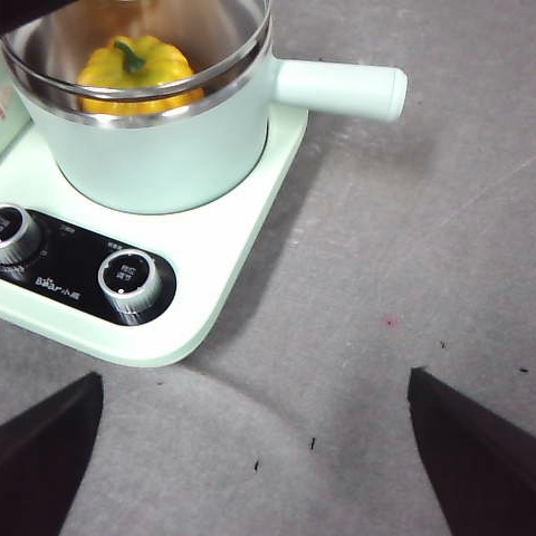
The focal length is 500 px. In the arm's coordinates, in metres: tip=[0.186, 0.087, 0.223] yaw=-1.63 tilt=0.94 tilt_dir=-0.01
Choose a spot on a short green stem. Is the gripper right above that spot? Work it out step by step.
Short green stem: pixel (134, 61)
Spot straight below the gripper: (275, 506)
Gap right in the image ~ -0.083 m
Gap up in the image ~ 0.241 m
Image right, in the arm's axes = (cos(yaw), sin(yaw)) = (cos(-1.63), sin(-1.63)) = (-0.059, -0.998)
Image up, in the arm's axes = (-sin(yaw), cos(yaw)) = (0.998, -0.059)
Move = gap right * image right + gap up * image up = -0.083 * (-0.059, -0.998) + 0.241 * (0.998, -0.059) = (0.245, 0.069) m
New position = tip + move = (0.186, 0.087) + (0.245, 0.069) = (0.431, 0.156) m
Distance to move = sqrt(0.245**2 + 0.069**2) = 0.255 m
Lined up (within 0.02 m)? 0.255 >= 0.02, so no
